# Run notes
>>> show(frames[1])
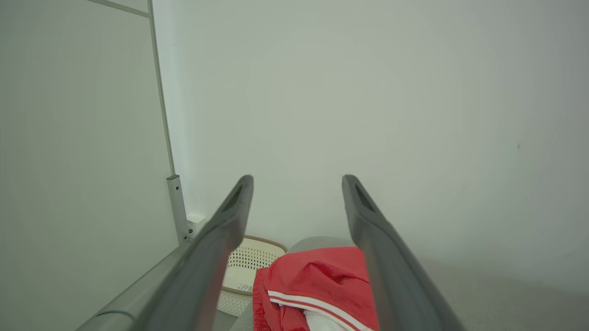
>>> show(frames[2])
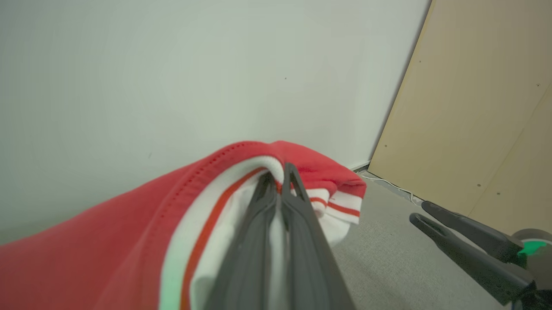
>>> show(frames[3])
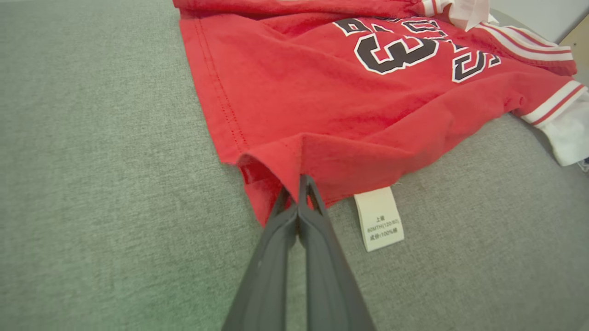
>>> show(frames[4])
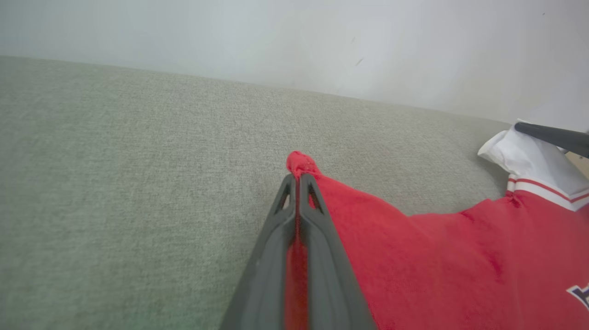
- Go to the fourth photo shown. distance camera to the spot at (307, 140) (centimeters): 19.1
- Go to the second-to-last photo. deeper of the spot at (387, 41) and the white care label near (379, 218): spot at (387, 41)
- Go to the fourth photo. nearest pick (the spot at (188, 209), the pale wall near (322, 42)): spot at (188, 209)
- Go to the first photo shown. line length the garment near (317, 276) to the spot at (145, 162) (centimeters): 68.2
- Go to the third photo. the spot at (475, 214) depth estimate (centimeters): 14.1
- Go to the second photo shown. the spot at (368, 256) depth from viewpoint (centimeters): 31.7
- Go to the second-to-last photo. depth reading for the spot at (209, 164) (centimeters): 12.6
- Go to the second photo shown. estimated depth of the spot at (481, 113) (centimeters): 69.1
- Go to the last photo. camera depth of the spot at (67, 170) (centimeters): 11.5
